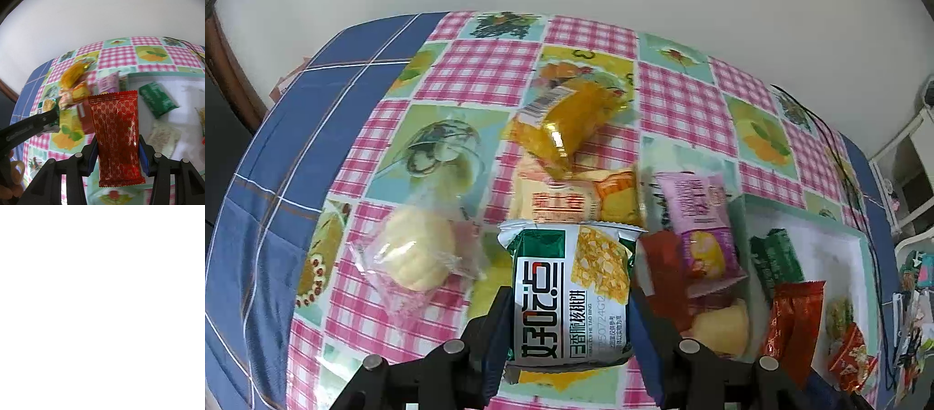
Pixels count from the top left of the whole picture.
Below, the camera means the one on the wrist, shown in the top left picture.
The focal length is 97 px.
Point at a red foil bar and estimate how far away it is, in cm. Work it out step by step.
Location: (117, 134)
Endpoints: (97, 142), (138, 137)
Apparent size = √((138 - 97)² + (142 - 137)²) = 41 px
Real size ≈ 4.5 cm
Distance from the camera = focal length × real size / apparent size = 97 × 4.5 / 41 = 10.6 cm
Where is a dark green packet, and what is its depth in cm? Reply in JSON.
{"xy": [158, 99], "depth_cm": 17.5}
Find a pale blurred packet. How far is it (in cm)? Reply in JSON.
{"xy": [162, 140], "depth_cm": 14.9}
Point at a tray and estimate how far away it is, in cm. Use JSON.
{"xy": [194, 82], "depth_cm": 20.3}
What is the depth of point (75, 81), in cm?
25.8
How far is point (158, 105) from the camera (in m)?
0.171
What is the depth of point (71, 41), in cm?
35.7
